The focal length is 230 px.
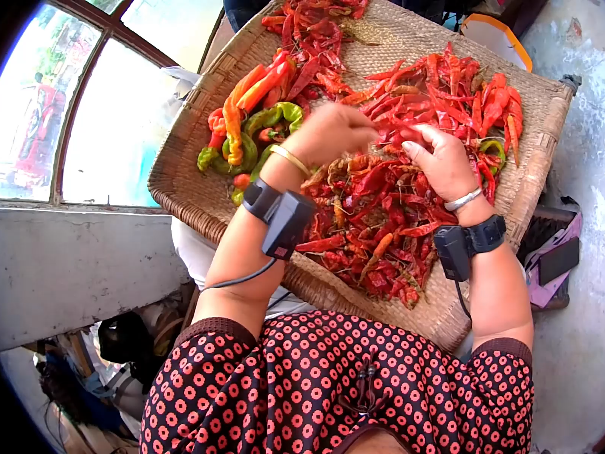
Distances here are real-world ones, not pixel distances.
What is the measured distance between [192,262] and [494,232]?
45.8 centimetres

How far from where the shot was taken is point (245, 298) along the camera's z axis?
0.27 m

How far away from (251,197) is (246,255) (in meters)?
0.06

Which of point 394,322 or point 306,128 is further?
point 394,322

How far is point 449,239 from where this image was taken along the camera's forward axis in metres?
0.21

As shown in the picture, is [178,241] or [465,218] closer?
[465,218]

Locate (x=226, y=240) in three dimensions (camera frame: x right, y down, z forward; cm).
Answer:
(-8.9, 1.6, 25.9)

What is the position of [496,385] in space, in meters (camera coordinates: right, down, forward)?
(0.205, 0.180, 0.142)

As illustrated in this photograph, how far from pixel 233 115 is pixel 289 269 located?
0.25 meters

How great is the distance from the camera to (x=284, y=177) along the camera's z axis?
24.1cm

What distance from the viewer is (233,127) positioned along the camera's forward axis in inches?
12.50

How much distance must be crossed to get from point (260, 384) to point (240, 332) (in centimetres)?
6.1

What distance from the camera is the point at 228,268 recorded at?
25.4 centimetres

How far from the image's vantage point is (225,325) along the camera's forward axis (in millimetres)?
216

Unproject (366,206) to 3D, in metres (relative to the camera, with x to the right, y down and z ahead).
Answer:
(0.102, -0.032, 0.361)

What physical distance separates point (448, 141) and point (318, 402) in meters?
0.29

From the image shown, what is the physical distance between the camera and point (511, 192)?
26.0cm

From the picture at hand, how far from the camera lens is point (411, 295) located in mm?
335

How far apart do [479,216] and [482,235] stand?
0.072ft

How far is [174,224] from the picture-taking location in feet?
1.26
